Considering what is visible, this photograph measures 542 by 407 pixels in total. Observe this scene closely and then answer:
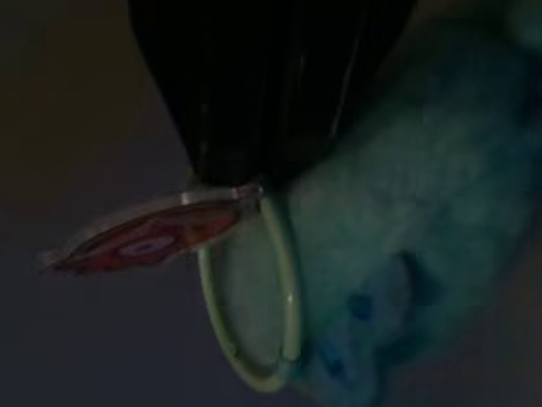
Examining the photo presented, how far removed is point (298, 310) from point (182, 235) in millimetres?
24

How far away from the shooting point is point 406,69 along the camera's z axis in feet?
0.317

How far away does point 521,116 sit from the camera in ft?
0.310

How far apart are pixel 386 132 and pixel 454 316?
2.7 centimetres

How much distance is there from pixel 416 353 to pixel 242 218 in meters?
0.032

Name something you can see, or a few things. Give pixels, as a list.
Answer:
- keyring (247, 292)

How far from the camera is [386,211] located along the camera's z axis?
0.314 ft

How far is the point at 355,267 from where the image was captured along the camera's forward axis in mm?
101

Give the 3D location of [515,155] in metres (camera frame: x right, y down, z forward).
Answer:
(0.029, -0.005, 0.093)

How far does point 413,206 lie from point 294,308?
0.085 ft

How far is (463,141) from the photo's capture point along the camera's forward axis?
92mm

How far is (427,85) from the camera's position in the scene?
9.5cm

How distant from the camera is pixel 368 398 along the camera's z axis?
0.351 ft

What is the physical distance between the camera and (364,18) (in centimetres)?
7.6

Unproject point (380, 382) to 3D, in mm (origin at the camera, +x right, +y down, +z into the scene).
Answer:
(16, 26, 106)
